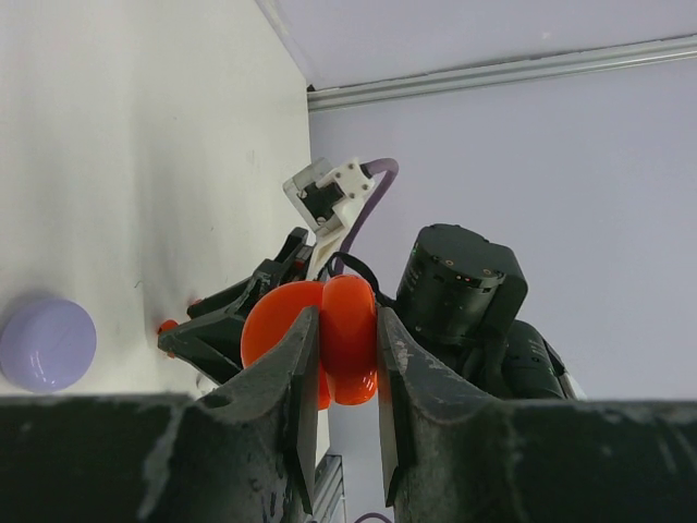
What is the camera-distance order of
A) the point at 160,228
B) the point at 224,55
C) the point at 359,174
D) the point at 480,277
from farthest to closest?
the point at 224,55
the point at 160,228
the point at 359,174
the point at 480,277

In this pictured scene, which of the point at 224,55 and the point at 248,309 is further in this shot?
the point at 224,55

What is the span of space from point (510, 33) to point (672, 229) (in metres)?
0.45

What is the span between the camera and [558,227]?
2.571ft

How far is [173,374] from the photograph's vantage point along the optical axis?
0.34 metres

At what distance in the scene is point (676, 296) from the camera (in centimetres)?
74.0

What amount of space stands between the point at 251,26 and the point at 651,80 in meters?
0.71

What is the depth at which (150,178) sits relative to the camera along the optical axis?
1.098 feet

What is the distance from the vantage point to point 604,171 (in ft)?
2.54

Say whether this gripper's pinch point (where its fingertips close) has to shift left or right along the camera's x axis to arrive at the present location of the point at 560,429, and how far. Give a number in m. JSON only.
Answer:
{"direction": "right", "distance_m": 0.018}

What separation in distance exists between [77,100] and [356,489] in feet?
2.73

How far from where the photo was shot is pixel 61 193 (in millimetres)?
251

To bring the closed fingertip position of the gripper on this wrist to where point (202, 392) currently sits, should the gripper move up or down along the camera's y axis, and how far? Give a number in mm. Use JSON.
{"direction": "down", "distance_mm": 100}

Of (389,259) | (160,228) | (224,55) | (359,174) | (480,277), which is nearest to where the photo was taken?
(480,277)

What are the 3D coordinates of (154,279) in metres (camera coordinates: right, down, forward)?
(-0.157, 0.015, 0.330)

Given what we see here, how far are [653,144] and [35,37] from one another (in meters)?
0.89

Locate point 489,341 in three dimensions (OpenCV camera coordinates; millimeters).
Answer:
(83, 50, 264)

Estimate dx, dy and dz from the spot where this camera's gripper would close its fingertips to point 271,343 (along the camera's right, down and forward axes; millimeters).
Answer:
(-27, 10, 2)

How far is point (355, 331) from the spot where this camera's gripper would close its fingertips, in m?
0.02

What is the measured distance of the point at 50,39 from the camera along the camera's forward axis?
25.1 cm

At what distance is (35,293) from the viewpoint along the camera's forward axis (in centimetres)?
22.9

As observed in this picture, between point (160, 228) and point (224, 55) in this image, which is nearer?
point (160, 228)

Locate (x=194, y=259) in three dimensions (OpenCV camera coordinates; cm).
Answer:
(-14.8, -0.1, 38.9)

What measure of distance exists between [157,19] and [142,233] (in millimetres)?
190

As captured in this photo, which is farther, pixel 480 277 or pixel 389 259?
pixel 389 259

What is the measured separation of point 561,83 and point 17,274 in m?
0.88

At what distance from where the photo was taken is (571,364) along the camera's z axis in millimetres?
769
